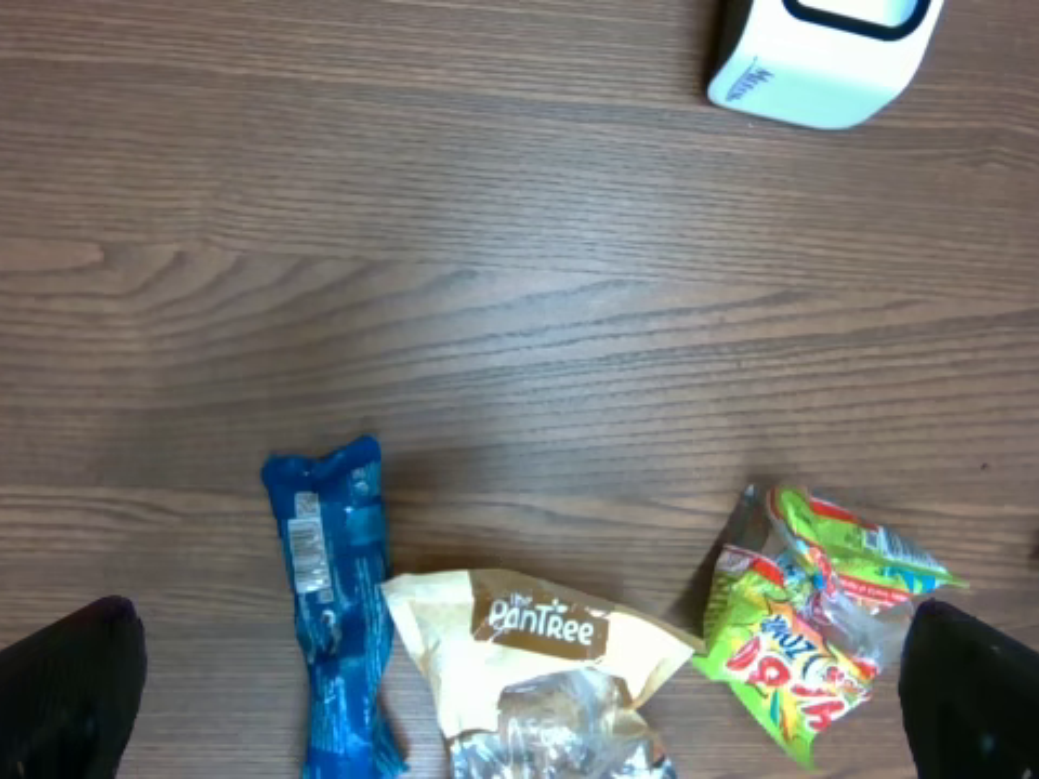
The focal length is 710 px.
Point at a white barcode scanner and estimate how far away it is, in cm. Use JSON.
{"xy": [819, 57], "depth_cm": 32.8}
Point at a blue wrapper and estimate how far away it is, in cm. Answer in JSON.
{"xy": [325, 490], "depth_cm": 34.8}
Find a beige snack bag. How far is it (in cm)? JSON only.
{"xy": [542, 658], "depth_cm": 34.5}
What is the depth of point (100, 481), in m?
0.357
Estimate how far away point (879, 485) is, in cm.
41.2
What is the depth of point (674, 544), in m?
0.398
